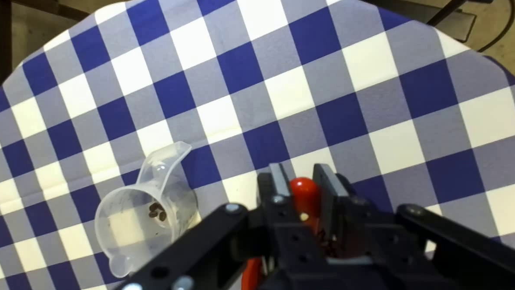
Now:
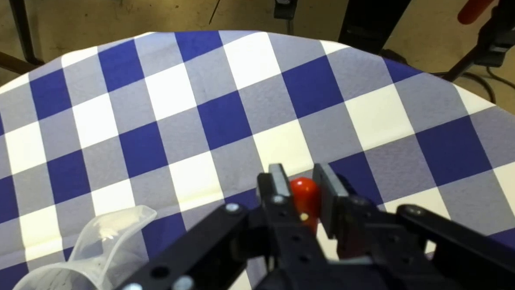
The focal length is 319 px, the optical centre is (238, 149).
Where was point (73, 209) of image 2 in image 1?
[124, 144]
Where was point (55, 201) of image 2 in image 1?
[109, 139]
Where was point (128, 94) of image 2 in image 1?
[157, 47]
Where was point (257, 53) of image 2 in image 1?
[268, 5]
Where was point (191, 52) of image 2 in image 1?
[209, 6]
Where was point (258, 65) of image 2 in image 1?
[268, 16]
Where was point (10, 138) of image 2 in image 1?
[63, 88]
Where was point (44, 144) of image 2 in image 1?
[92, 93]
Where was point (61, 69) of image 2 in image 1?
[96, 26]
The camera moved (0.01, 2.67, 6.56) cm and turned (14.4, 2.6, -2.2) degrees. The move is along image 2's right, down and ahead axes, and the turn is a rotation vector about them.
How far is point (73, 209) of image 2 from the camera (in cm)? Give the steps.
In image 1: (124, 144)
Lens distortion: small
Without the rotation = (124, 144) rotated by (-14.4, -2.6, 2.2) degrees = (103, 221)
Parallax in x = 103 - 73 = 30 px
Pixels from centre = 103 - 238 = -135 px
Depth = (focal length · move right - pixels from centre · move ahead) / parallax = (319 · 0.01 - (-135) · 6.56) / 30 = (3.19 - (-885.6)) / 30 = 888.79 / 30 = 29.6 cm
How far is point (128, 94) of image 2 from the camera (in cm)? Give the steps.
In image 1: (157, 47)
Lens distortion: small
Without the rotation = (157, 47) rotated by (-14.4, -2.6, 2.2) degrees = (148, 127)
Parallax in y = 127 - 94 = 33 px
Pixels from centre = 127 - 149 = -22 px
Depth = (focal length · move down - pixels from centre · move ahead) / parallax = (319 · 2.67 - (-22) · 6.56) / 33 = (851.73 - (-144.32)) / 33 = 996.05 / 33 = 30.2 cm
